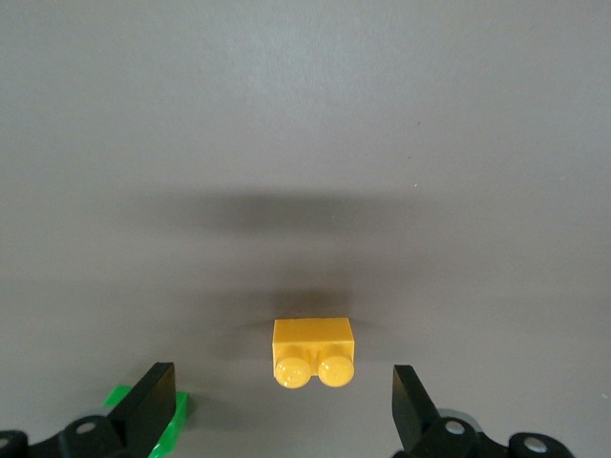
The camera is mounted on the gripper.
range to the spot at pixel x=529, y=113: 270 millimetres
the spot at pixel x=162, y=234 distance from viewpoint: 286 millimetres
the spot at pixel x=356, y=281 distance from viewpoint: 302 millimetres
Euclidean the spot at pixel x=356, y=281–the spot at pixel x=536, y=346: 176 millimetres
the spot at pixel x=286, y=334 distance to camera: 288 millimetres
the spot at pixel x=120, y=320 depth (from camera): 304 millimetres
closest to lens, the spot at pixel x=536, y=346 or the spot at pixel x=249, y=170: The spot at pixel x=249, y=170
